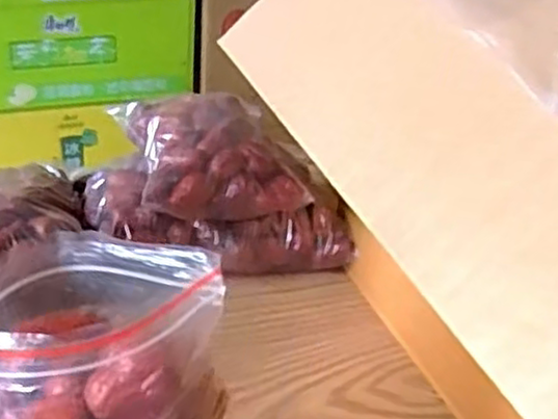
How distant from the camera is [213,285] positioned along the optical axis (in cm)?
25.6

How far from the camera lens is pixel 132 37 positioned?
1.125 m

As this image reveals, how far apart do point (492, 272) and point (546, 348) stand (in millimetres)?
39

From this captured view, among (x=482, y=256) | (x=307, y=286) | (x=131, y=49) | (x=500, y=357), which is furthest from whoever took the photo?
(x=131, y=49)

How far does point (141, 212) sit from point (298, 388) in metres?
0.176

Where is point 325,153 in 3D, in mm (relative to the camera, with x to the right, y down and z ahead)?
(24, -29, 392)

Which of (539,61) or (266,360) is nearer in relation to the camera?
(539,61)

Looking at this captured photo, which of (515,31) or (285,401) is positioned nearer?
(515,31)

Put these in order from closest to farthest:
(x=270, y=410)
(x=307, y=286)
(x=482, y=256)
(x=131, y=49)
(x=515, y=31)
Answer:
(x=482, y=256), (x=515, y=31), (x=270, y=410), (x=307, y=286), (x=131, y=49)

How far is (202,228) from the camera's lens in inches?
22.50

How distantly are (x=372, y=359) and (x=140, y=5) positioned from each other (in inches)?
29.45

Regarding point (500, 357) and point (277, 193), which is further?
point (277, 193)

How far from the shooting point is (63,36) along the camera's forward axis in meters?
1.087

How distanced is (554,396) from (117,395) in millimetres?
144

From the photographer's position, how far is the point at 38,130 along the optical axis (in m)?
1.146

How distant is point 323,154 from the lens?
0.392 metres

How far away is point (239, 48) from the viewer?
50.8cm

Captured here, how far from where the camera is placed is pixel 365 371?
53.2 cm

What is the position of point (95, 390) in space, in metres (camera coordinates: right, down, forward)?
(-0.058, 0.057, 0.229)

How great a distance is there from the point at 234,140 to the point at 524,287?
0.311 m

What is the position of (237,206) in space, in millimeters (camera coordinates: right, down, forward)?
(-31, -2, 556)

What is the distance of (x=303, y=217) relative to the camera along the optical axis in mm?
594

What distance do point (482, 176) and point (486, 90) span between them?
3.9cm
